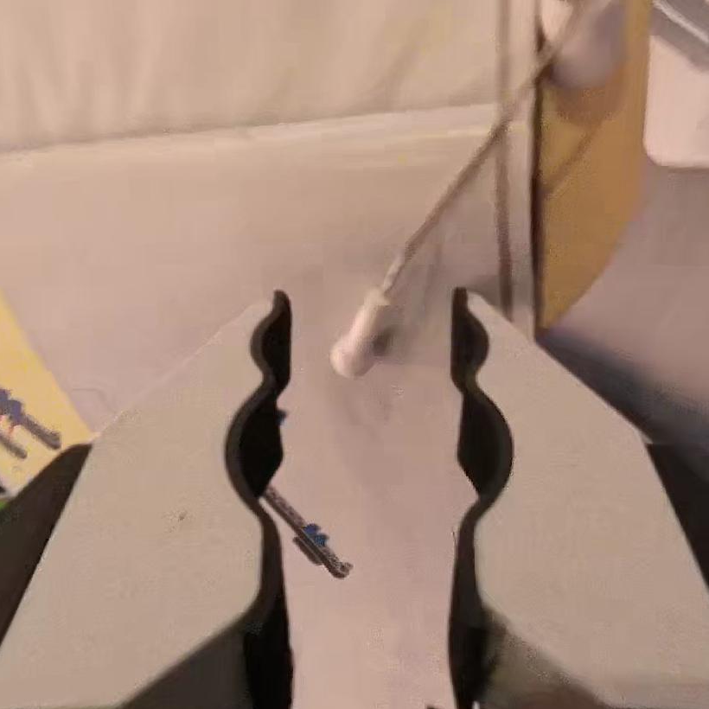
<question>What's the distance from my viewpoint to the point at column 490, row 537?
(1) 78 mm (2) 131 mm (3) 46 mm (4) 221 mm</question>
<answer>1</answer>
<question>Quick one: depth of the point at column 215, row 394?
(1) 103 mm (2) 72 mm</question>
<answer>1</answer>
<question>Quick one: depth of the point at column 661, row 277?
(1) 3443 mm (2) 720 mm (3) 1574 mm (4) 329 mm</question>
<answer>4</answer>
<question>which is nearer, the point at column 550, row 661 or the point at column 314, row 73
(1) the point at column 314, row 73 (2) the point at column 550, row 661</question>
<answer>2</answer>
<question>When you look at this photo, can you tell me which of the two, the point at column 691, row 90 or the point at column 183, row 575, is positioned farther away from the camera that took it?
(1) the point at column 183, row 575 (2) the point at column 691, row 90</question>
<answer>2</answer>
